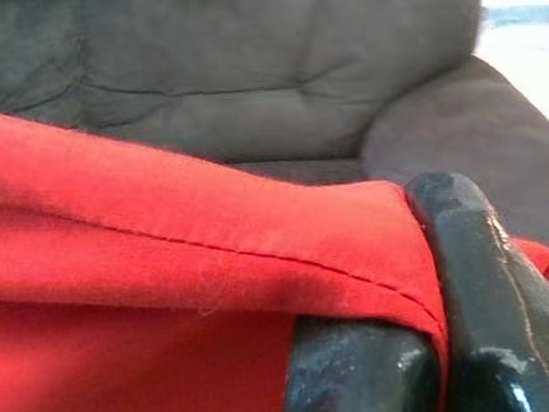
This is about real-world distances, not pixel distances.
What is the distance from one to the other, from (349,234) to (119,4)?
948 mm

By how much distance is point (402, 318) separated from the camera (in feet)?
0.18

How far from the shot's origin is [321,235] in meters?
0.06

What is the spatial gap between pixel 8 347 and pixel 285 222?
5.2 centimetres

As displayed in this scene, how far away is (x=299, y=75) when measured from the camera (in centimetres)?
88.6

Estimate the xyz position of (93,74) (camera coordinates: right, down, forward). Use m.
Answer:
(-0.313, -0.230, 0.939)

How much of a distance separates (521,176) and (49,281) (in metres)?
0.61

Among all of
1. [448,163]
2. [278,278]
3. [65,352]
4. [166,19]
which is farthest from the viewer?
[166,19]

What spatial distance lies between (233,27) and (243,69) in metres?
0.07

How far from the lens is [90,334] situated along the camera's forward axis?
0.258 feet

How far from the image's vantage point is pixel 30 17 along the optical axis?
3.051 feet

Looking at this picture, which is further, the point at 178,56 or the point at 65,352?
the point at 178,56

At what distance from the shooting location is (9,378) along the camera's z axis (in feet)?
0.28

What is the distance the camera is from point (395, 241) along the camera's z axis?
2.49 inches

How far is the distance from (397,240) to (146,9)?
92.5 cm

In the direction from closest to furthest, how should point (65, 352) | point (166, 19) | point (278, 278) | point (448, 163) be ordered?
1. point (278, 278)
2. point (65, 352)
3. point (448, 163)
4. point (166, 19)

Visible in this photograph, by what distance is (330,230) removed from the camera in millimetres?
62

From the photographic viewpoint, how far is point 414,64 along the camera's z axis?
870 mm

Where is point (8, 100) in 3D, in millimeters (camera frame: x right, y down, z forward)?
(-458, -184, 946)

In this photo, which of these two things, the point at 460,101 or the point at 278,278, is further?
the point at 460,101

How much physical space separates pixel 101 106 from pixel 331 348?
38.02 inches

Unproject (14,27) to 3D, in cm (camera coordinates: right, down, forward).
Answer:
(-44.0, -30.5, 93.1)

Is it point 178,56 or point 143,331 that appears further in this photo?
point 178,56
